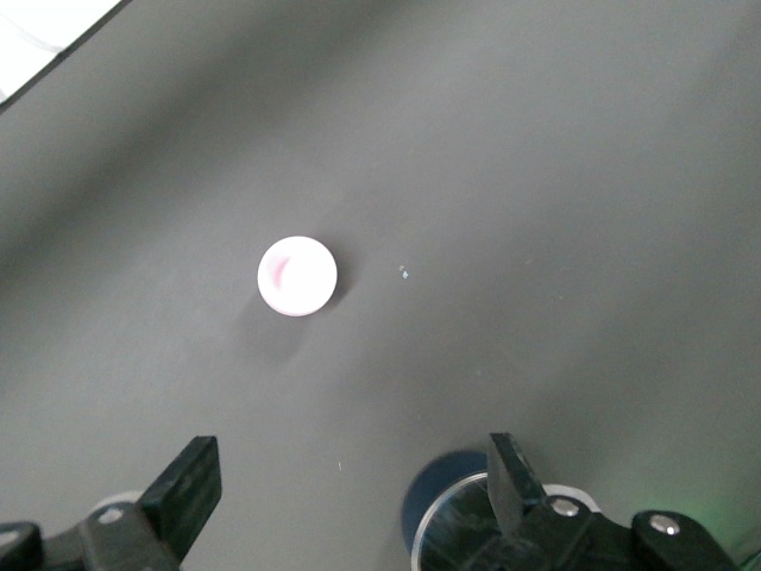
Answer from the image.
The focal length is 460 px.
**Question:** Please say distance from gripper finger tip until the blue saucepan @ (459,524).
**Answer:** 39.7 centimetres

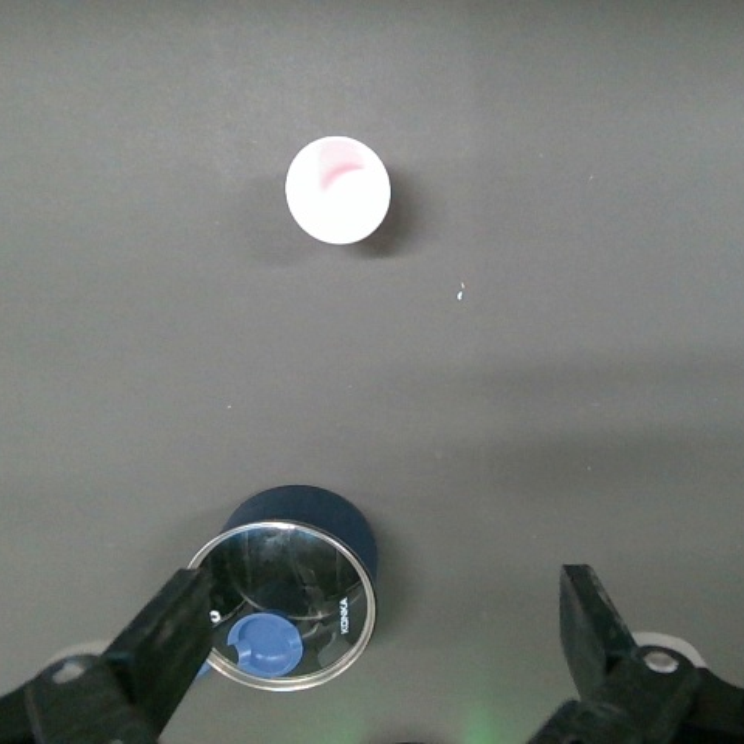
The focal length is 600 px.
**Question:** Please say distance from gripper finger tip until the cup.
**Answer:** 38.2 centimetres

